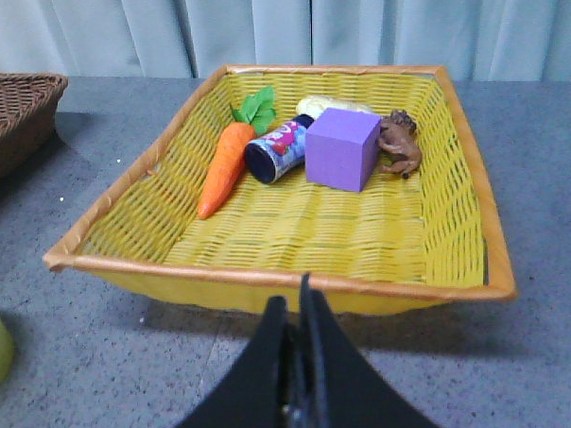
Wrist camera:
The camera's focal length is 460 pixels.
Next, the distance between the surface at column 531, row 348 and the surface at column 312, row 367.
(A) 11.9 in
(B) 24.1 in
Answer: A
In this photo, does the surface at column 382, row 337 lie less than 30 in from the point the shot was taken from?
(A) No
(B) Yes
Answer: B
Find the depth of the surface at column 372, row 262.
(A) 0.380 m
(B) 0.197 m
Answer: A
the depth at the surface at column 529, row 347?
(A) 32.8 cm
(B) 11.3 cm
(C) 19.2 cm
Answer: A
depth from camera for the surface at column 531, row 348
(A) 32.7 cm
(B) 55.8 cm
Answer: A
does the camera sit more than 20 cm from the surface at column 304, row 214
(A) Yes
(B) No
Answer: A
